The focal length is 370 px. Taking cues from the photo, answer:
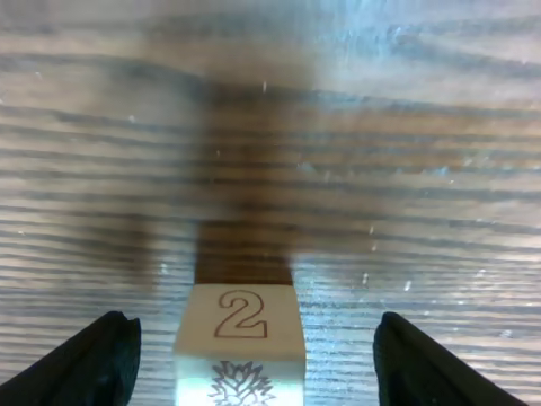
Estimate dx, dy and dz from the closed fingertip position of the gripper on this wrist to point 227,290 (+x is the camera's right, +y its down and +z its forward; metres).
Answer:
(-0.005, -0.009, 0.010)

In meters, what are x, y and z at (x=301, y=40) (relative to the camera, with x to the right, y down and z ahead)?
(0.007, -0.039, 0.089)

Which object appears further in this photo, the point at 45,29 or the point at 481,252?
the point at 481,252

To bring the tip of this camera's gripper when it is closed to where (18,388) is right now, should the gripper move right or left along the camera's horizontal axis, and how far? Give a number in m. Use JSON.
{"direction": "left", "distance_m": 0.032}

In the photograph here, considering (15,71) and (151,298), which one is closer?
(15,71)

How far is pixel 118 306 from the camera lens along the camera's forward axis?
0.110 meters

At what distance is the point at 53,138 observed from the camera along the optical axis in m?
0.094

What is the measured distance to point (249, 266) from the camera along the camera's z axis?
0.107m

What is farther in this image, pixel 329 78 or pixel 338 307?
pixel 338 307

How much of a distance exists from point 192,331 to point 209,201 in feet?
0.112

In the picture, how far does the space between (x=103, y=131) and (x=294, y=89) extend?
5.1 centimetres

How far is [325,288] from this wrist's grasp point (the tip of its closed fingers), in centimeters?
3.0

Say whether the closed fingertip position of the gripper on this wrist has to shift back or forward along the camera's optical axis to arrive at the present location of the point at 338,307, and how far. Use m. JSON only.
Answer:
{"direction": "forward", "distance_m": 0.018}

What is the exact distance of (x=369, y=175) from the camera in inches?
3.94

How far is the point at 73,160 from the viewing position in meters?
0.096

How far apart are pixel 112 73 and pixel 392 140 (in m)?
0.074

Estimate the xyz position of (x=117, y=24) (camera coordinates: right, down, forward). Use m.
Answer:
(-0.037, -0.044, 0.086)

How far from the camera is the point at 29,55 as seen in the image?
0.088 meters

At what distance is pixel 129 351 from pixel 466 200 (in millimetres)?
97

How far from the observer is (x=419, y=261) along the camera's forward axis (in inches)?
4.26

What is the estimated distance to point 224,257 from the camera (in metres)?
0.106

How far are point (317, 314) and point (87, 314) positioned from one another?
0.236 ft

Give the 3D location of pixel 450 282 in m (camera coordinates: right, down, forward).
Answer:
(0.052, 0.023, 0.111)

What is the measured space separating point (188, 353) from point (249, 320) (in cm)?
1.7

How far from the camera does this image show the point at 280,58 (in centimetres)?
9.0
